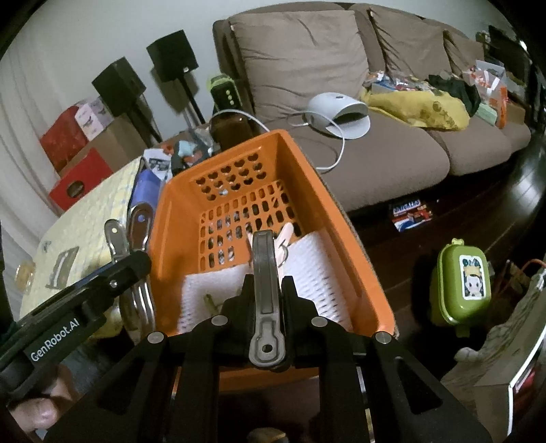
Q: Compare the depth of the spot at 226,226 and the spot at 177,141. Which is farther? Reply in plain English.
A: Of the spot at 226,226 and the spot at 177,141, the one with the larger depth is the spot at 177,141.
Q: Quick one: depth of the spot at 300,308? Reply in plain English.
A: The spot at 300,308 has a depth from the camera of 0.09 m.
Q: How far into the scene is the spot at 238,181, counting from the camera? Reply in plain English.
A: The depth of the spot at 238,181 is 0.37 m.
